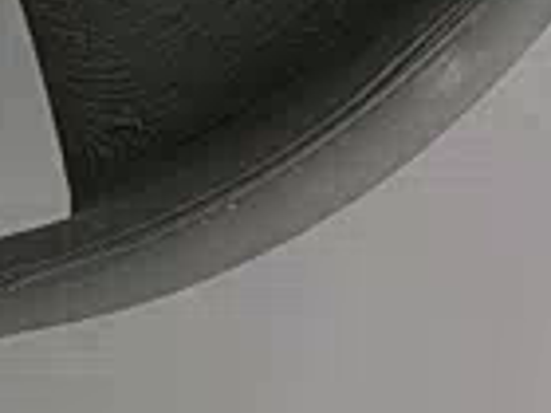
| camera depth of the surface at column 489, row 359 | 276 millimeters. |
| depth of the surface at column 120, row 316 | 289 millimeters. |
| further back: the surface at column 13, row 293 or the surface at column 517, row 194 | The surface at column 517, row 194. |
